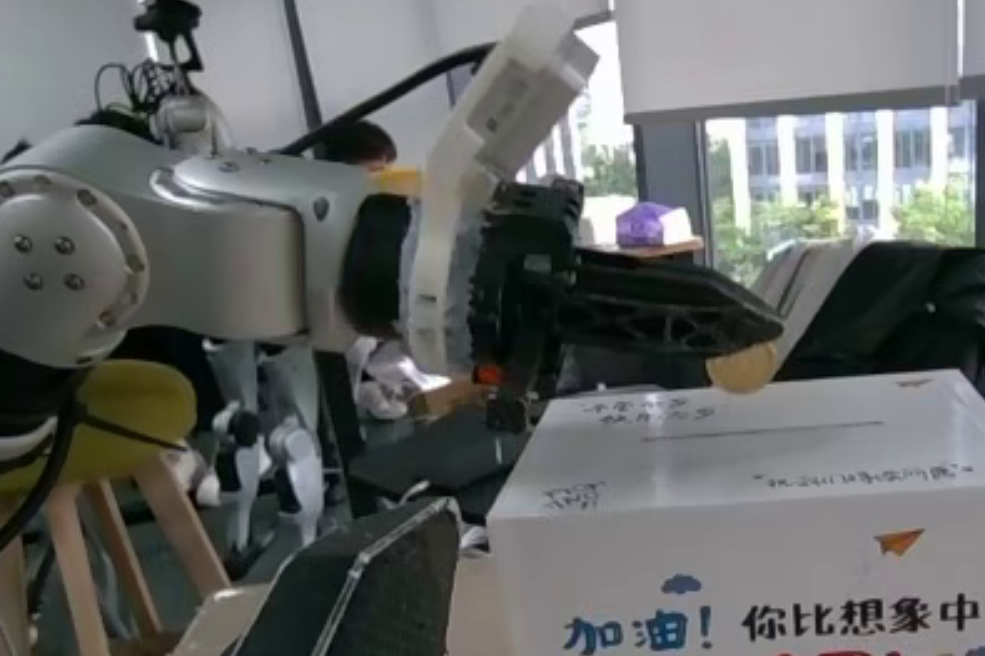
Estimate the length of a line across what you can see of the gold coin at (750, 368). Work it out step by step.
Physical size ≈ 2.5 cm
Edges: (712, 381), (776, 361)
Apparent size = √((776 − 712)² + (381 − 361)²) = 67 px
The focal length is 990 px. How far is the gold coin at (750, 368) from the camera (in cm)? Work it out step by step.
Depth = focal length × physical size ÷ apparent size = 990 × 2.5 ÷ 67 = 36.9 cm
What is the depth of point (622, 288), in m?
0.326
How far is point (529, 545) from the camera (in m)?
0.311
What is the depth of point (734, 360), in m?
0.356
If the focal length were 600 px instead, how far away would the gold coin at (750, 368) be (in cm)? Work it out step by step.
Depth = focal length × physical size ÷ apparent size = 600 × 2.5 ÷ 67 = 22.4 cm
